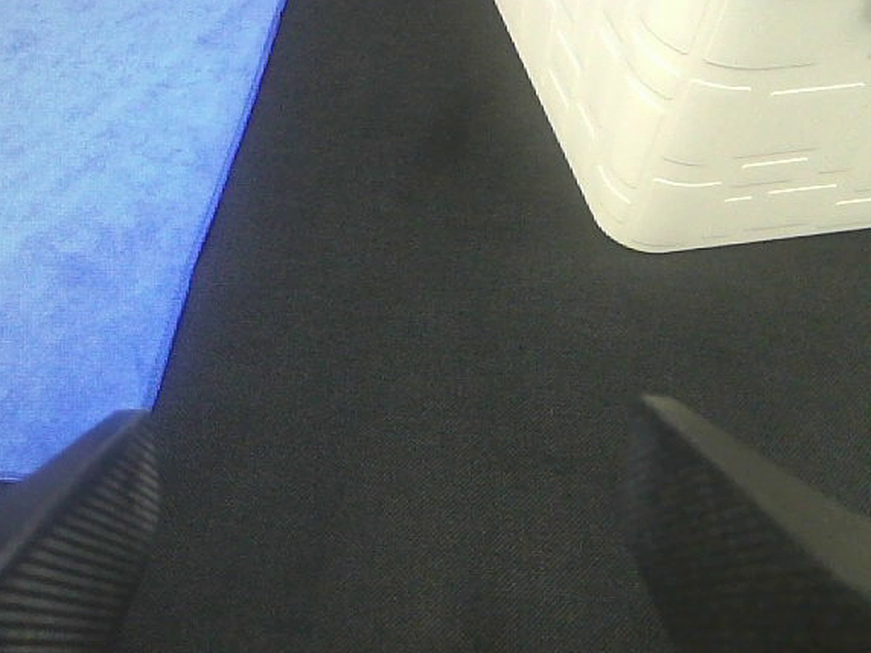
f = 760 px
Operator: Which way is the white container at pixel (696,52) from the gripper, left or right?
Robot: right
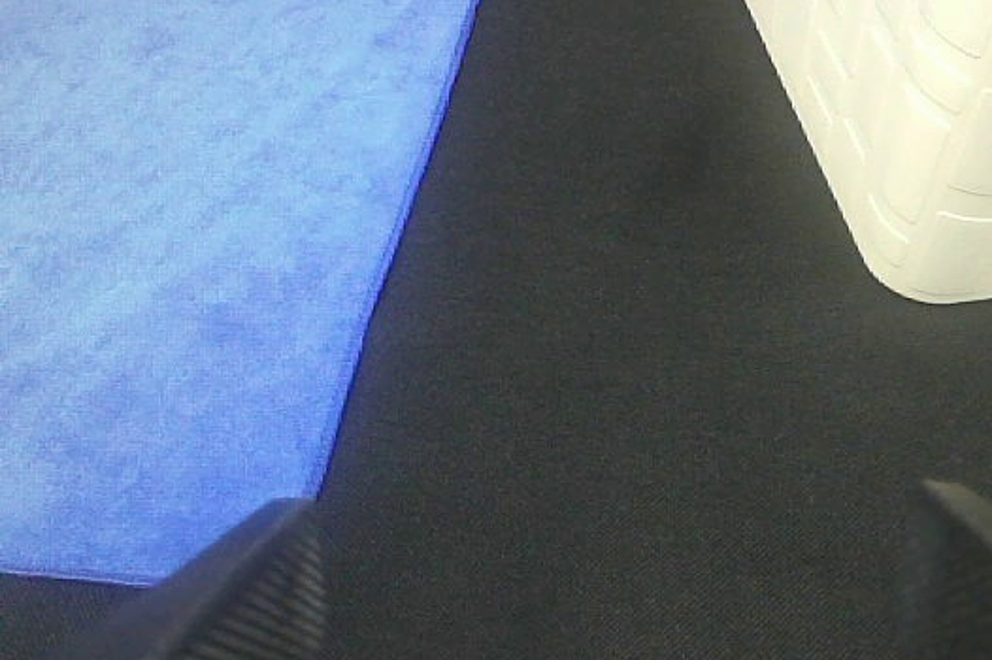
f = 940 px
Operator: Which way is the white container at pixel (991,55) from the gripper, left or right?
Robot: right
